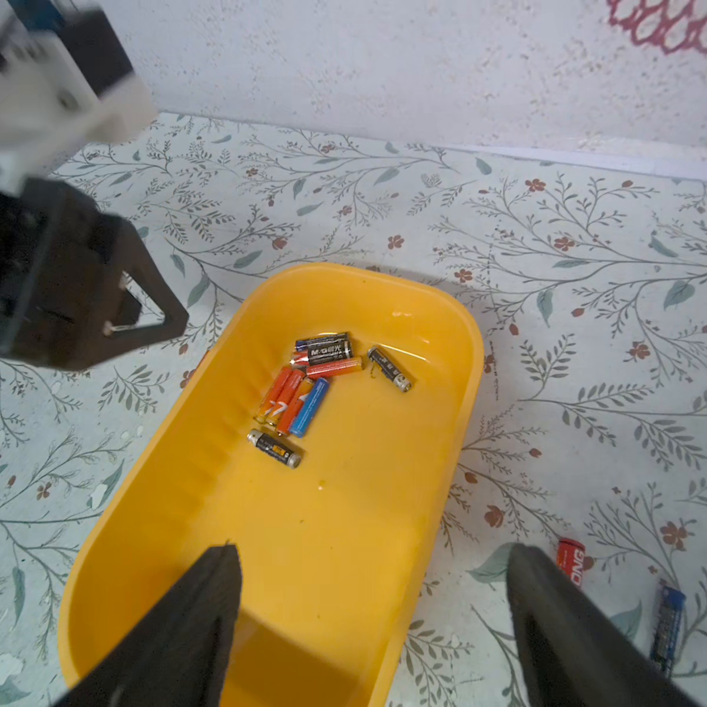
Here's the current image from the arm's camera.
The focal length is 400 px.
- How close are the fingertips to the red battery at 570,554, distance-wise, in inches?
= 6.7
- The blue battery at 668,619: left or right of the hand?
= right
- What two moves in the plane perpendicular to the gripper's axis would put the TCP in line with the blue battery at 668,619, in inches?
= 5.8 right and 4.5 down
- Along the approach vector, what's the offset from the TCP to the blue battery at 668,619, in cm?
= 5.9
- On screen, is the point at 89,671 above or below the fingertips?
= below
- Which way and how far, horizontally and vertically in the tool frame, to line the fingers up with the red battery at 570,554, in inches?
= 4.2 right and 4.0 down
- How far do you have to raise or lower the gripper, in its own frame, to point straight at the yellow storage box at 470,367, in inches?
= 1.1 down
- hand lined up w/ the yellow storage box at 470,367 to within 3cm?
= nope
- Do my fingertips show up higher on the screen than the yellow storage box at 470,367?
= nope
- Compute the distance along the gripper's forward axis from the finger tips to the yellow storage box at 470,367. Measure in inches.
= 5.6
